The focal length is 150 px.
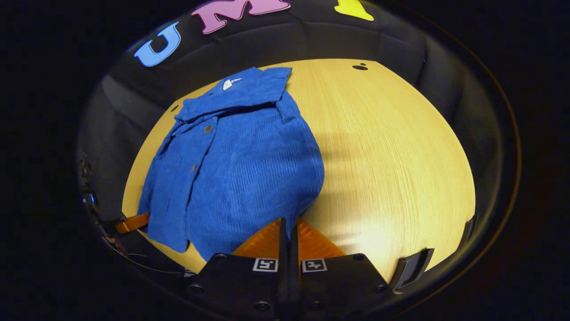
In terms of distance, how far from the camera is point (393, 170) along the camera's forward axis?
15.5cm

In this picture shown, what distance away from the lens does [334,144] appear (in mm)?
199

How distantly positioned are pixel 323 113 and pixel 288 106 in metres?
0.066

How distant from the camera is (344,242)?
126mm

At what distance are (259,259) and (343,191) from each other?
12.9 centimetres

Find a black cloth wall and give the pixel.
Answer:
(339, 40)

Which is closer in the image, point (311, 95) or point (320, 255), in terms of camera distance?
point (320, 255)

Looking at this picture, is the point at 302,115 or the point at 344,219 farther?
the point at 302,115

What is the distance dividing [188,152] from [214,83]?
19.41 inches

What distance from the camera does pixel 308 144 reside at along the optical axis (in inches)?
7.35

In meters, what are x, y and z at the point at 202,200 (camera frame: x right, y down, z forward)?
(-0.125, 0.062, 0.181)

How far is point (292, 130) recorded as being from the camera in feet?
0.689

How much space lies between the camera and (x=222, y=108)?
27.7 cm

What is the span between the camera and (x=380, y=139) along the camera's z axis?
0.185 metres

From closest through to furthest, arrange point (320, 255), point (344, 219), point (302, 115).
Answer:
point (320, 255)
point (344, 219)
point (302, 115)

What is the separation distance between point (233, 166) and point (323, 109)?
0.649ft

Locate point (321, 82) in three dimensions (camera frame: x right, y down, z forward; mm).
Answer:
(92, -240, 308)

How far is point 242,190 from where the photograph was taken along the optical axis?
6.94 inches
